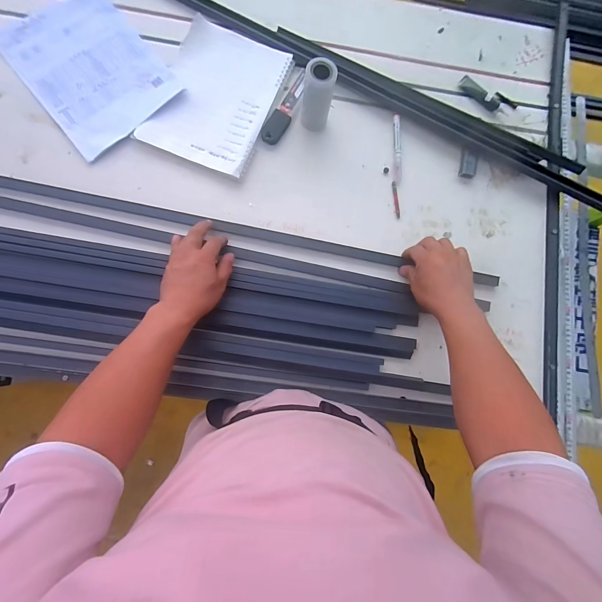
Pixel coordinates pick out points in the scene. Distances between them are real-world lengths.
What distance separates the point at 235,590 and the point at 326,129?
24.63 inches

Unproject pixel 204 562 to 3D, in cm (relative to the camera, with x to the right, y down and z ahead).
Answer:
(-6.1, 16.7, 20.2)

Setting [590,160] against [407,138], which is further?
[590,160]

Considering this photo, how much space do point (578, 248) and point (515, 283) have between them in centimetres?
20.6

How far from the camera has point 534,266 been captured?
1.892ft

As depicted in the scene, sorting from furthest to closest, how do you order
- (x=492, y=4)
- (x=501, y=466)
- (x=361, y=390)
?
(x=492, y=4) → (x=361, y=390) → (x=501, y=466)

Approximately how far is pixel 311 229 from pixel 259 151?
166 millimetres

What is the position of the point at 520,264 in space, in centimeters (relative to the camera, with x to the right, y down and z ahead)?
(39.6, -6.6, 57.0)

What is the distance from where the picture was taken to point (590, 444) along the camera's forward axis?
0.582 meters

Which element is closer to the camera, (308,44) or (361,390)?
(361,390)

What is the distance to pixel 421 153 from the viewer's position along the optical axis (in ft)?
1.908

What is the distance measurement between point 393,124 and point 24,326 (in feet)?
3.244

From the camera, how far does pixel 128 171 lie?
53.8 cm

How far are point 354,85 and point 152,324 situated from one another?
0.549 metres

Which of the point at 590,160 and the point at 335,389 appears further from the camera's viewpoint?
the point at 590,160

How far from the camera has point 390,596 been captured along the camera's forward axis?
19.8 cm

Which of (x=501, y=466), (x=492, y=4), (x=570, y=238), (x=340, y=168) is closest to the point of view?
(x=501, y=466)

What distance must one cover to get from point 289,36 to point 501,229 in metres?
0.530

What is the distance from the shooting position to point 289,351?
537 mm

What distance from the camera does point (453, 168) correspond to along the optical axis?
0.583 metres

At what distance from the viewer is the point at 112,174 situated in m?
0.539

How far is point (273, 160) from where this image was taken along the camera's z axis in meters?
0.560

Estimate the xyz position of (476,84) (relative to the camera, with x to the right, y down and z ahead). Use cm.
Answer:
(33.1, -41.0, 59.8)
